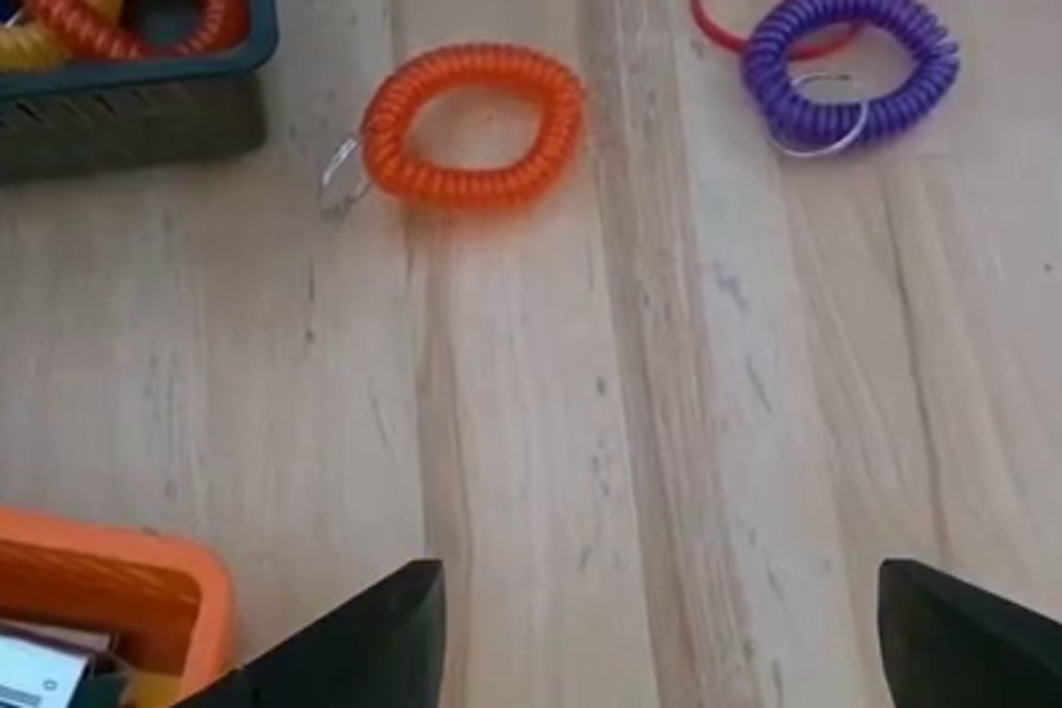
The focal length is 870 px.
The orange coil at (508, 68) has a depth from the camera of 20.7 centimetres.
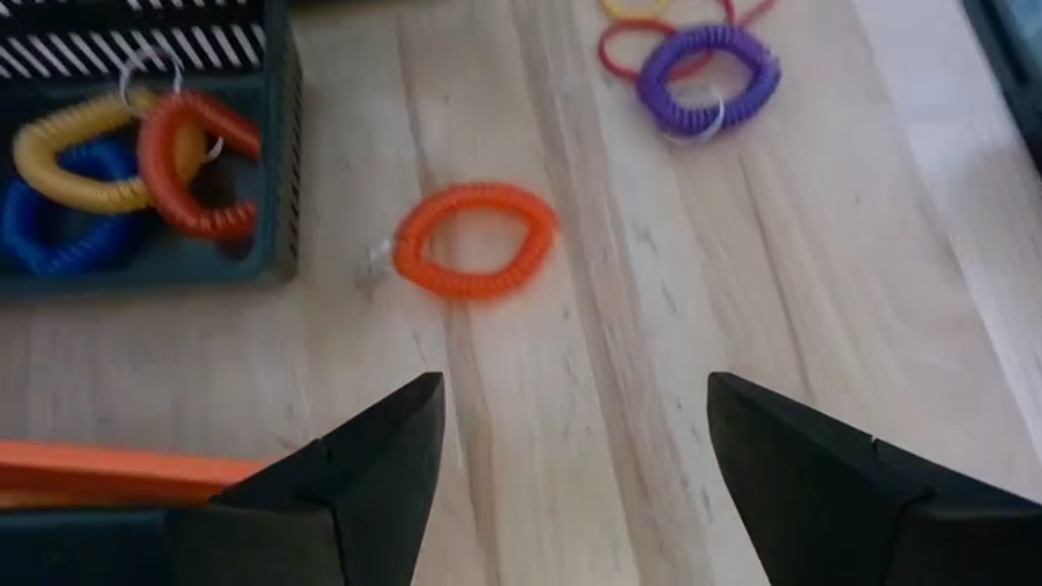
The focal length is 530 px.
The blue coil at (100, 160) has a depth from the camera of 18.5 centimetres.
